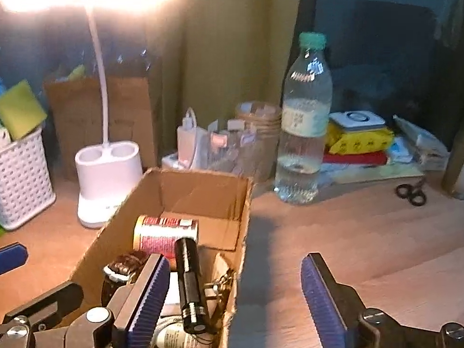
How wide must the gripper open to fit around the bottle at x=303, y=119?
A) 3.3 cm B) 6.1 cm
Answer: B) 6.1 cm
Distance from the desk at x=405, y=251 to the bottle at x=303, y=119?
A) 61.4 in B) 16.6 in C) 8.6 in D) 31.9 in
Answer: C) 8.6 in
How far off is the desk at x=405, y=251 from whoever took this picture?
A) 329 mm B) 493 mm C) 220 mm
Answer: A) 329 mm
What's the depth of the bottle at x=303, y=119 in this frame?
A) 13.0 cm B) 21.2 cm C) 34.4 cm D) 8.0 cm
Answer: C) 34.4 cm
